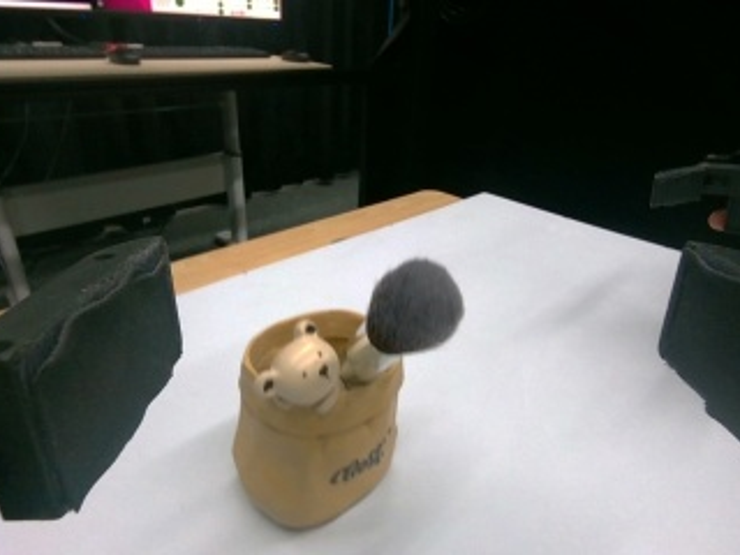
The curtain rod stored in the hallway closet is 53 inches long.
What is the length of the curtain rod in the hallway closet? The curtain rod is 53 inches long.
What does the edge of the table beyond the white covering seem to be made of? It seems to be made of light-coloured wood.
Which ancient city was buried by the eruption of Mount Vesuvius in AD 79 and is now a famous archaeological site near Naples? Pompeii was buried by the eruption of Mount Vesuvius in AD 79.
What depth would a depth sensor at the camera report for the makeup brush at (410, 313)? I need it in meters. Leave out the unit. 0.16
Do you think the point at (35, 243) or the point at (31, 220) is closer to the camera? point at (31, 220)
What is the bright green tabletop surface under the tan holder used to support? The surface is white, not green; it supports the holder.
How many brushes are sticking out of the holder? Just one.
